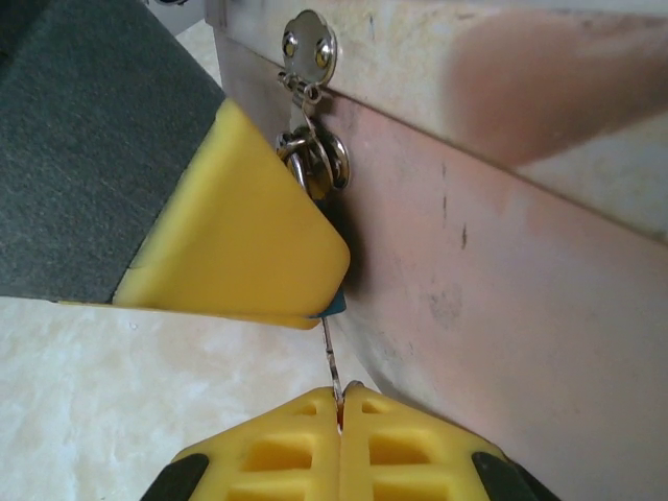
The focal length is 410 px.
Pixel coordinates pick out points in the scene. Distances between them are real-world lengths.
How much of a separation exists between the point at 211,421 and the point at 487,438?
0.16 metres

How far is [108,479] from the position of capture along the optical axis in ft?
0.62

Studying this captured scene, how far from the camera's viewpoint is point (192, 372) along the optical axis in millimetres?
215

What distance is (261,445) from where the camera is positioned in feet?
0.23

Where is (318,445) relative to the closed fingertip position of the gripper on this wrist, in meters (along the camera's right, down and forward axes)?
(-0.003, -0.004, -0.027)

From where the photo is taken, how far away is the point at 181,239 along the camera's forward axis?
61 millimetres

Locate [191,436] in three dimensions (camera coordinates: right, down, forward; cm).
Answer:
(-6.7, 8.6, 19.2)

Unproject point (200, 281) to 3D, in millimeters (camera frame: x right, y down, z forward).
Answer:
(-21, 4, 64)

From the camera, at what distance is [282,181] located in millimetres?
70

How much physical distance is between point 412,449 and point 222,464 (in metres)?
0.03

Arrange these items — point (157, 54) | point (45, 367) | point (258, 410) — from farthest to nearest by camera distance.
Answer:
point (45, 367) > point (258, 410) > point (157, 54)

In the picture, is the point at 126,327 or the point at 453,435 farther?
the point at 126,327

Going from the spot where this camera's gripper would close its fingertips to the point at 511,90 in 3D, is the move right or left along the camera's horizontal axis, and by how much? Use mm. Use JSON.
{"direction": "right", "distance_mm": 19}

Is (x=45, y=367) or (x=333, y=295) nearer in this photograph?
(x=333, y=295)

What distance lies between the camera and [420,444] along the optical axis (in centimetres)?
7.0

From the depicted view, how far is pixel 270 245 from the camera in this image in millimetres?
71

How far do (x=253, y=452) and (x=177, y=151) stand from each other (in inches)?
1.99

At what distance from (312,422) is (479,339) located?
0.109ft

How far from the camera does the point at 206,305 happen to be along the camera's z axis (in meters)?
0.07

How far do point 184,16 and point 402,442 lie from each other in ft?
2.48

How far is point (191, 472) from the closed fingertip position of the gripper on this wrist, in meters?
0.04

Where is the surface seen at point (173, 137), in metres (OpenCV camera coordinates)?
(-0.024, -0.018, 0.062)

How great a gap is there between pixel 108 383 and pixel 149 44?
0.22m

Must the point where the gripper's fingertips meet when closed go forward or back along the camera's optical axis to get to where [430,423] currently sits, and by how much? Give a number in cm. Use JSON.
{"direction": "back", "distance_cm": 2.1}

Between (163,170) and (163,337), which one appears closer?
(163,170)

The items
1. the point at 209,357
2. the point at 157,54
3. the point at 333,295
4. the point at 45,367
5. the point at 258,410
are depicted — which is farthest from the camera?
the point at 45,367

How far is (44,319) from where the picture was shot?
27.6 centimetres
